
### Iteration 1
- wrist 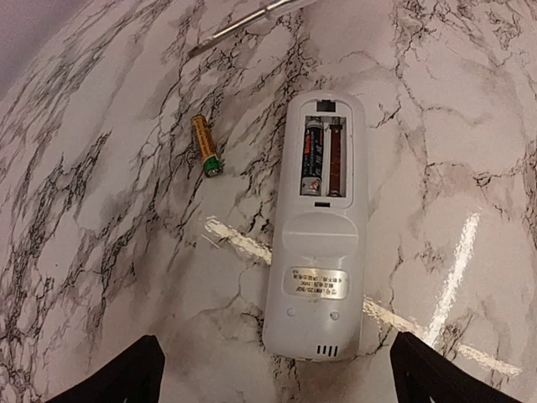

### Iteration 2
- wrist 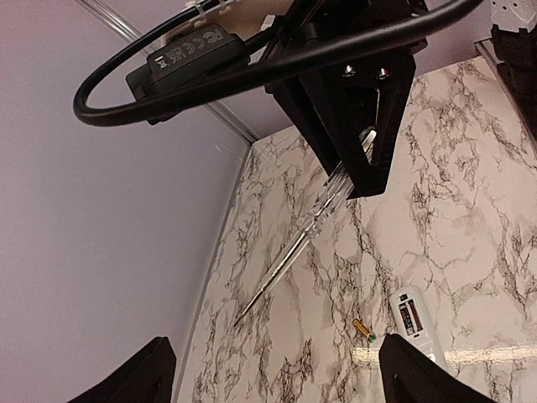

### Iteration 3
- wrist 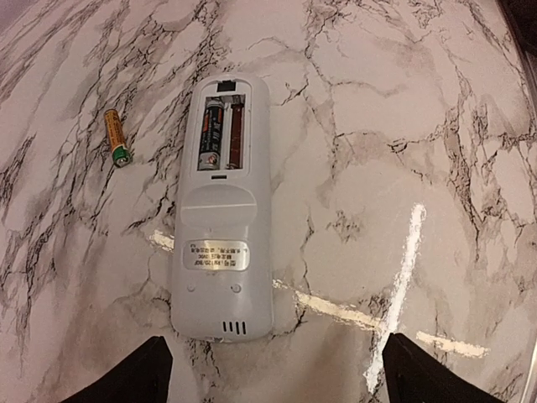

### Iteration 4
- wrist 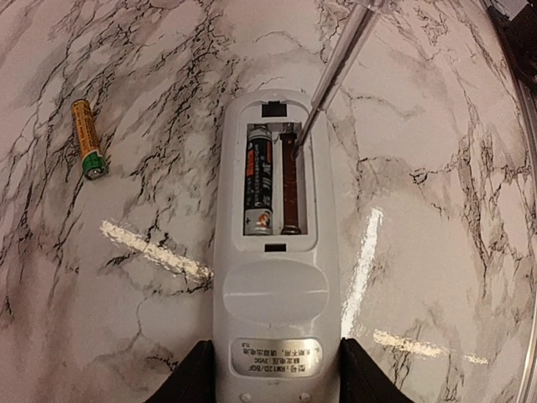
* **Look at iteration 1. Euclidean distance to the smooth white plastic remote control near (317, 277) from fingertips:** 3.7cm
